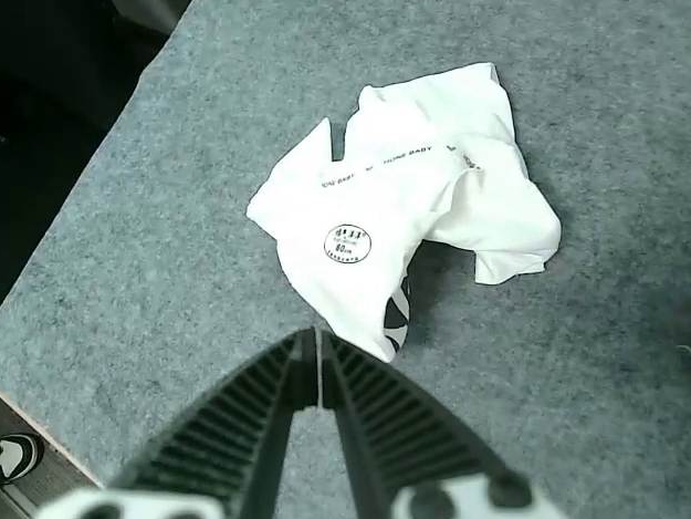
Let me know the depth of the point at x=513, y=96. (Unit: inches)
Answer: Around 13.4in.
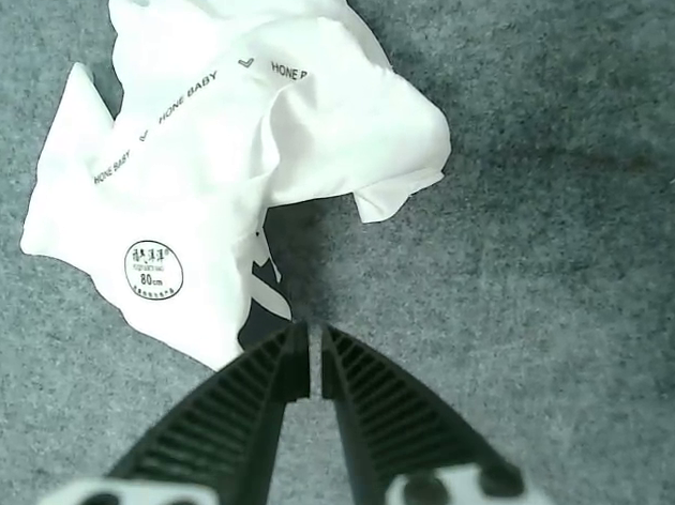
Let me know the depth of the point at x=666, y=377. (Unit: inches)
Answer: Around 8.3in.
